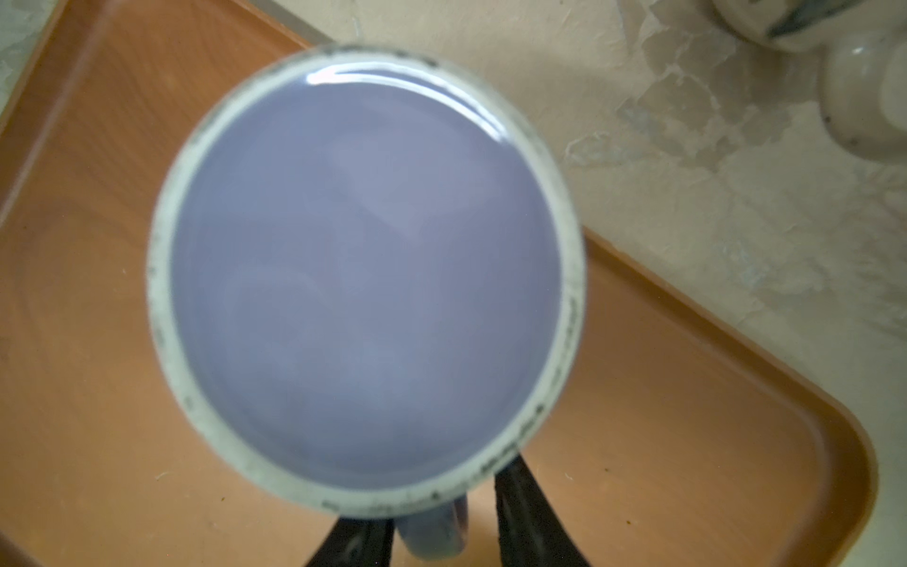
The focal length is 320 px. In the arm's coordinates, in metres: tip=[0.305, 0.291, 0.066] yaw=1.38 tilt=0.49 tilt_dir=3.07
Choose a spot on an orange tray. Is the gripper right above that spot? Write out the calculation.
Orange tray: pixel (697, 461)
Going straight down, the gripper lands at: (451, 403)
Gap right in the picture ≈ 0.105 m
Gap up in the picture ≈ -0.021 m
Picture right, in the arm's axes = (cos(yaw), sin(yaw)) = (cos(1.38), sin(1.38)) = (0.190, 0.982)
Picture up, in the arm's axes = (-sin(yaw), cos(yaw)) = (-0.982, 0.190)
Move = gap right × picture right + gap up × picture up = 0.105 × (0.190, 0.982) + (-0.021) × (-0.982, 0.190) = (0.041, 0.099) m
Target = tip + move = (0.305, 0.291) + (0.041, 0.099) = (0.346, 0.390) m
Distance to move = √(0.041² + 0.099²) = 0.107 m
Lined up (within 0.02 m)? 0.107 ≥ 0.02, so no
